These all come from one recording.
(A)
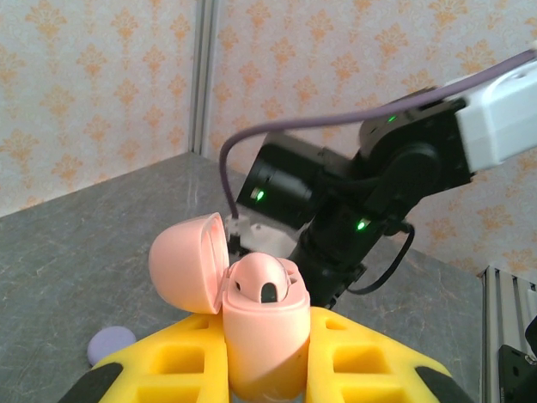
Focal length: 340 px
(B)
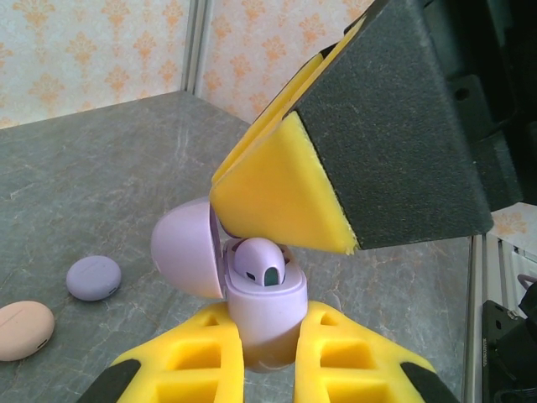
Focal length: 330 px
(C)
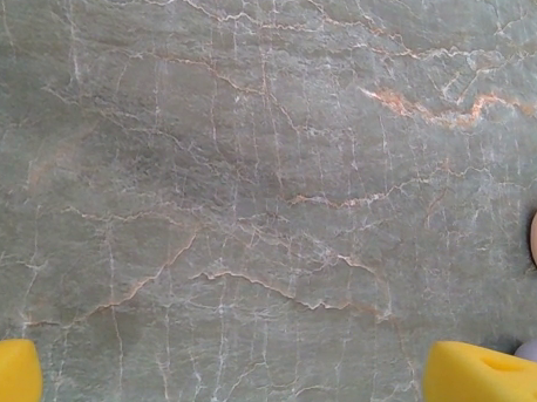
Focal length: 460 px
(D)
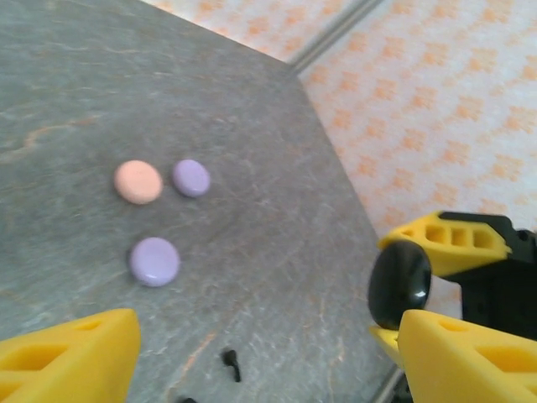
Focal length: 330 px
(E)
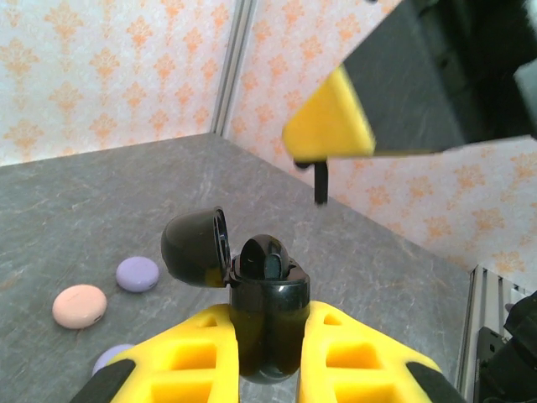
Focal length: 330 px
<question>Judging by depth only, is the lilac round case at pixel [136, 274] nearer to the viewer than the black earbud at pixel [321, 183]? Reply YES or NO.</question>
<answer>NO.</answer>
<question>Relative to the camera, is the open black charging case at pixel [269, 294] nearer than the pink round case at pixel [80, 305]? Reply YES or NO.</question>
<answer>YES.</answer>
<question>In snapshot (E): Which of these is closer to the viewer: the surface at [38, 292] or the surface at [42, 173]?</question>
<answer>The surface at [38, 292] is closest.</answer>
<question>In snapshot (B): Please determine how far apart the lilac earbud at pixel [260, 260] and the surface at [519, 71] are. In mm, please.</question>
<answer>72 millimeters</answer>
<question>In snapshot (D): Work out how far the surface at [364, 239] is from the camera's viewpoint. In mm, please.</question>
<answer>The camera is 709 millimeters from the surface at [364, 239].</answer>
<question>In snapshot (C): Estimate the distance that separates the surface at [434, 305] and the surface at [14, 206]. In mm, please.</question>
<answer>About 198 millimeters, straight-line.</answer>
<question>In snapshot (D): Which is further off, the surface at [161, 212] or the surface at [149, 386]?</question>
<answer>Looks like the surface at [161, 212].</answer>
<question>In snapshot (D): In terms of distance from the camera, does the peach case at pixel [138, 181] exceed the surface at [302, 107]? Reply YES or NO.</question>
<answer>NO.</answer>
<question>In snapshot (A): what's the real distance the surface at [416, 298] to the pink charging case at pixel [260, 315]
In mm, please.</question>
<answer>Approximately 544 millimeters.</answer>
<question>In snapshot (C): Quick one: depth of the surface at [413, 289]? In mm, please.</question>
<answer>Somewhere near 229 millimeters.</answer>
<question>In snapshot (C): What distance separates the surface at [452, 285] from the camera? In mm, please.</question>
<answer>Estimated at 249 millimeters.</answer>
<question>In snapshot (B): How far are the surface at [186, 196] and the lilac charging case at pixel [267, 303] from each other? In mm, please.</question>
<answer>Approximately 430 millimeters.</answer>
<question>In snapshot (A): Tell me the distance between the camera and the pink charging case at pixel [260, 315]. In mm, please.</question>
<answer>About 68 millimeters.</answer>
